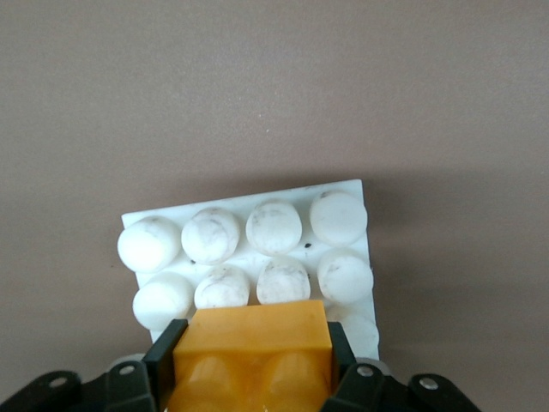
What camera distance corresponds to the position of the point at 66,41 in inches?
6.36

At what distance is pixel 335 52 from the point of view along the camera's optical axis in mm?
163

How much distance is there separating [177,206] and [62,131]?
2.77 inches

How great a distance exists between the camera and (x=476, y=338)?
7.67 inches

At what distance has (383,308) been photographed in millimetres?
191

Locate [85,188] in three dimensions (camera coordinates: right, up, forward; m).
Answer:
(-0.103, 0.011, 0.177)

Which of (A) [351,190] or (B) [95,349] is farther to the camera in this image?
(B) [95,349]

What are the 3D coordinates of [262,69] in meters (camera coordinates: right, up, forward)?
(-0.007, 0.069, 0.164)

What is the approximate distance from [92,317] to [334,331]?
0.142 metres

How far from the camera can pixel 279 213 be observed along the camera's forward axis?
15.9cm

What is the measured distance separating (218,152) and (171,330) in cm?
8.8

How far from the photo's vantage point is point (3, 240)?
0.597 feet

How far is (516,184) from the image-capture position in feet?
0.577

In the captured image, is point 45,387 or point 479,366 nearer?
point 45,387

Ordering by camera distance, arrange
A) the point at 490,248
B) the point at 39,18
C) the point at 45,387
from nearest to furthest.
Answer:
the point at 45,387
the point at 39,18
the point at 490,248

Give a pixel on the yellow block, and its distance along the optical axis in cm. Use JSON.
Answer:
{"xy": [258, 330], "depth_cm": 13.7}

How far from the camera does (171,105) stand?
0.168 meters

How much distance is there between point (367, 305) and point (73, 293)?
0.541ft
